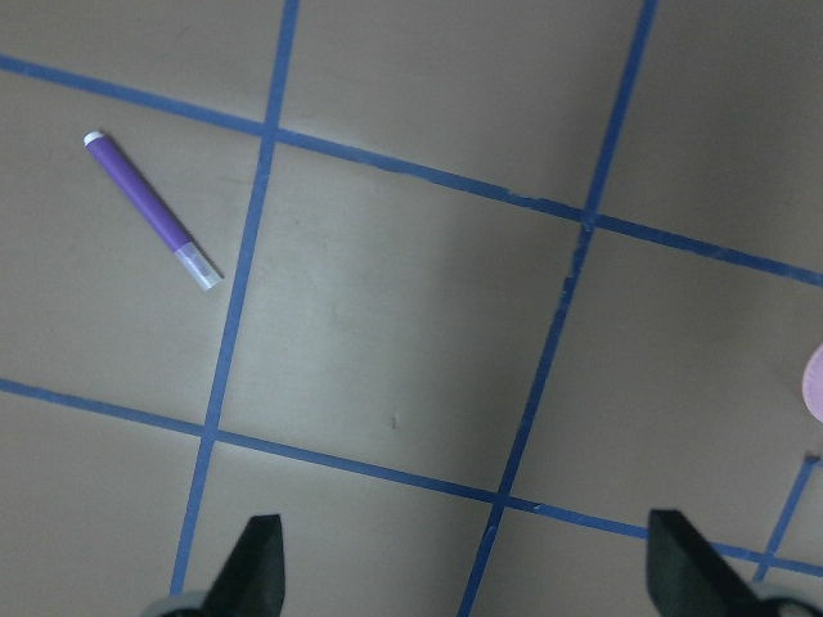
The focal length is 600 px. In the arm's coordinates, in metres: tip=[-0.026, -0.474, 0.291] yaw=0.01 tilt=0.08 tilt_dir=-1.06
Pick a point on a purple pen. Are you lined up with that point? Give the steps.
Purple pen: pixel (100, 144)
Going straight down, the gripper lands at: (418, 313)
Offset right in the picture: about -0.220 m
Offset up in the picture: about 0.128 m
Picture right, in the arm's axes = (cos(yaw), sin(yaw)) = (cos(0.01), sin(0.01)) = (1.000, 0.010)
Picture up, in the arm's axes = (-sin(yaw), cos(yaw)) = (-0.010, 1.000)
Move = offset right * picture right + offset up * picture up = -0.220 * (1.000, 0.010) + 0.128 * (-0.010, 1.000) = (-0.221, 0.126) m
New position = tip + move = (-0.026, -0.474) + (-0.221, 0.126) = (-0.247, -0.348) m
Length of the move = sqrt((-0.221)^2 + 0.126^2) = 0.254 m
Lined up (within 0.02 m)? 0.254 >= 0.02, so no
